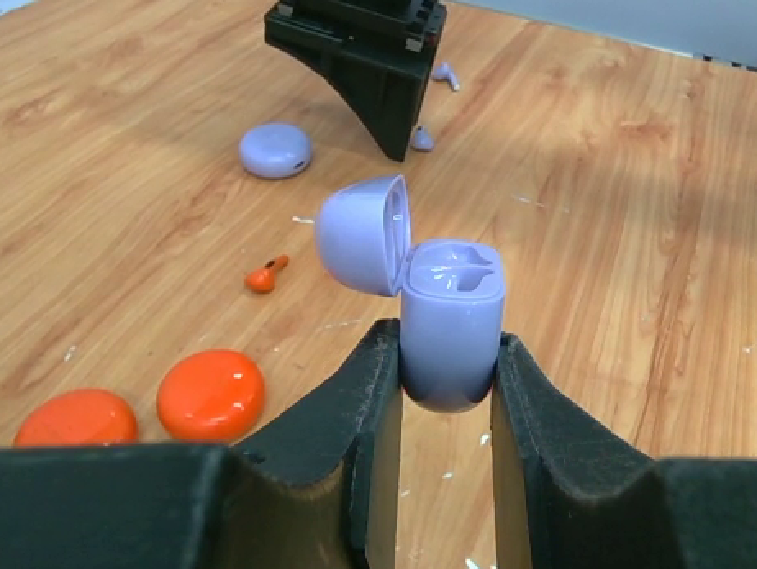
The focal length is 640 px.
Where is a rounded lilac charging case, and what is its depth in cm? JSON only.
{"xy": [449, 281], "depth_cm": 12.6}
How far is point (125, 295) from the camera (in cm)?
36.0
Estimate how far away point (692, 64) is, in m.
0.62
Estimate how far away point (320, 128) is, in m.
0.49
